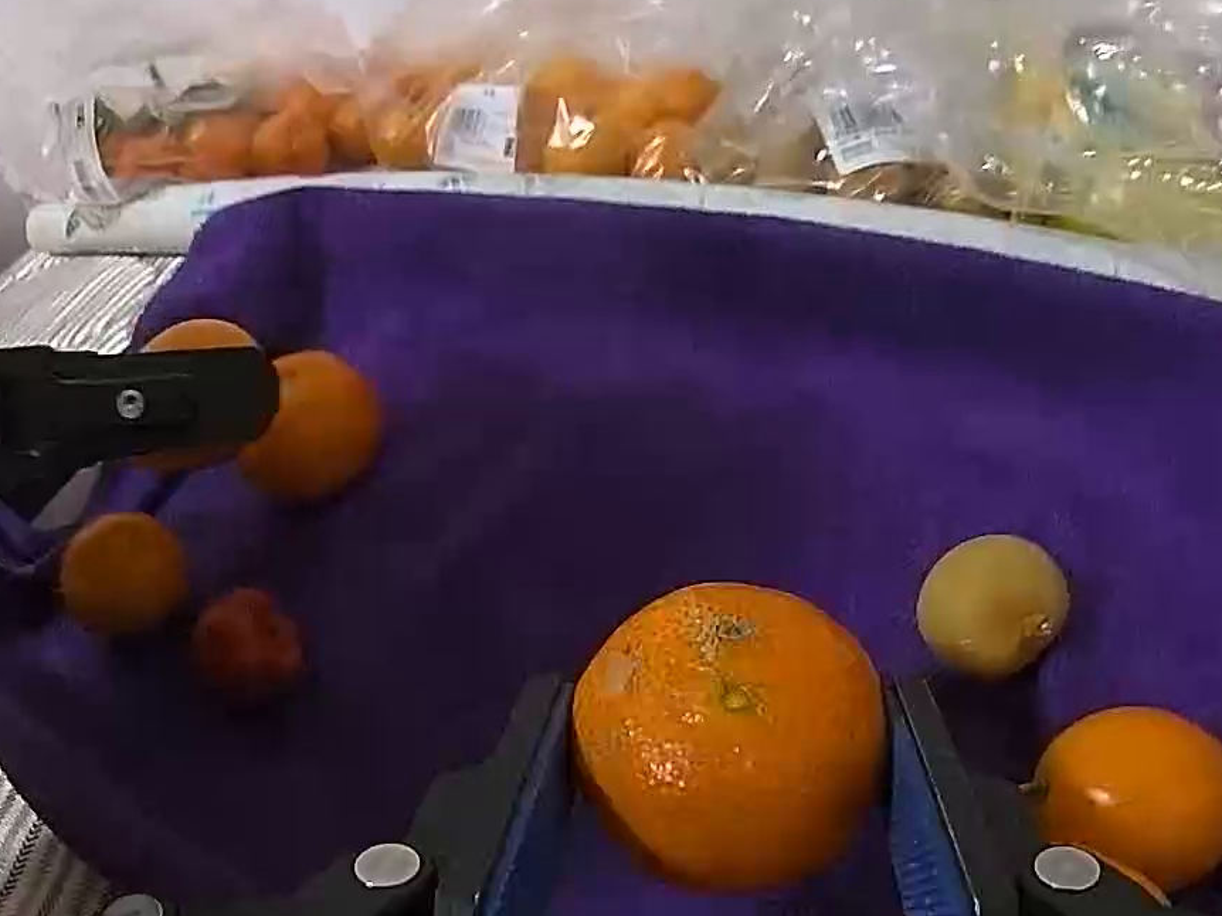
Prompt: The dimpled orange at [729, 735] is where the bagged fruit at [1137, 153] has to end up. Which way does it move, left or right?
Response: left

Prompt: How does the dimpled orange at [729, 735] compare with the bagged fruit at [1137, 153] in distance from the camera? Answer farther or closer.
Response: closer

Prompt: For the bagged fruit at [1137, 153] to reach the dimpled orange at [729, 735], which vertical direction in the image does it need to move?
Response: down

